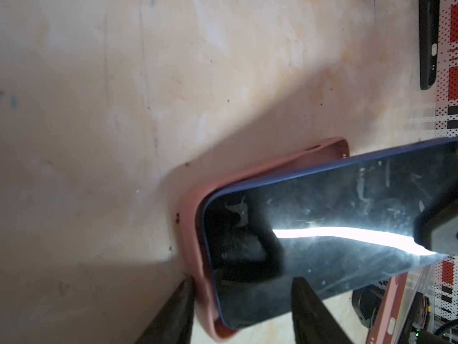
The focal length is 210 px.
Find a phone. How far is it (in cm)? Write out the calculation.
Position in the image: (321, 223)
Edge pixels: (326, 163), (357, 288)
Apparent size = sqrt((357 - 326)^2 + (288 - 163)^2) = 129 px
Actual size ≈ 7.1 cm
Distance from the camera = focal length * actual size / apparent size = 210 * 7.1 / 129 = 11.6 cm
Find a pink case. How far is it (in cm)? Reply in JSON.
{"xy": [190, 207], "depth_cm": 9.1}
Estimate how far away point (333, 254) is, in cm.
11.1
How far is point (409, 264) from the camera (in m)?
0.125
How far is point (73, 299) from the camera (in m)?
0.071
